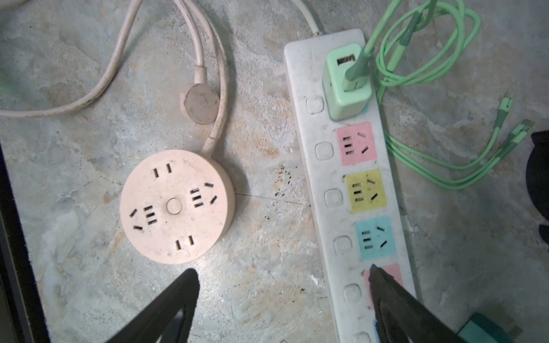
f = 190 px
(1) Relative to the round pink socket at pixel column 175, row 204, is the camera's pointing error a leftward one?
Solution: no
(2) To approach the round pink socket at pixel column 175, row 204 from its side facing away from the gripper, should you come in from the left or right, in the camera's view?
Solution: left
(3) Suppose the picture is rotated 360 degrees. Which side of the gripper would the green charger plug at pixel column 343, row 82 then be on, right or left?
Solution: right
(4) To tap the green charger plug at pixel column 343, row 82 on the edge farthest from the gripper, which edge should the gripper aim for, right or left as seen by the camera?
Solution: right
